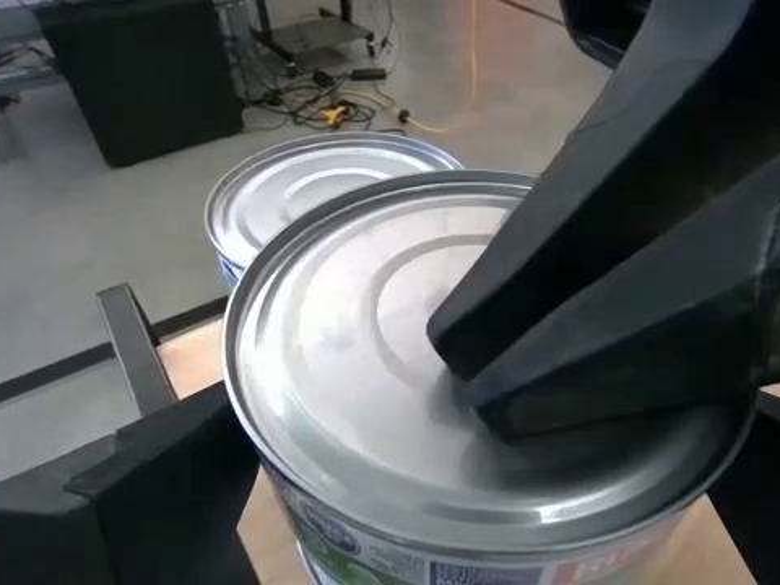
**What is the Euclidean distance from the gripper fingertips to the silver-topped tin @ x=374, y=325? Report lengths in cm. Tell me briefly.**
My estimate: 3.4 centimeters.

